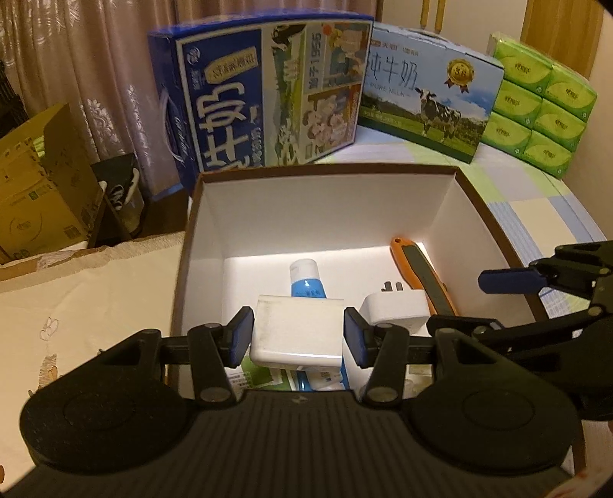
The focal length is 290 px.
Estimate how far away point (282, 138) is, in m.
0.347
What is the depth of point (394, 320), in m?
0.222
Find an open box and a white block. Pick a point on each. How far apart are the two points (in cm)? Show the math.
Open box: pixel (326, 170), depth ≈ 23.8 cm
White block: pixel (297, 329), depth ≈ 14.4 cm
Difference in the image plane ≈ 10.9 cm
Depth difference = 23.8 − 14.4 = 9.4 cm
Distance = √(difference in the image plane² + depth difference²) = √(10.9² + 9.4²) = 14.4 cm
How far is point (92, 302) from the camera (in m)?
0.554
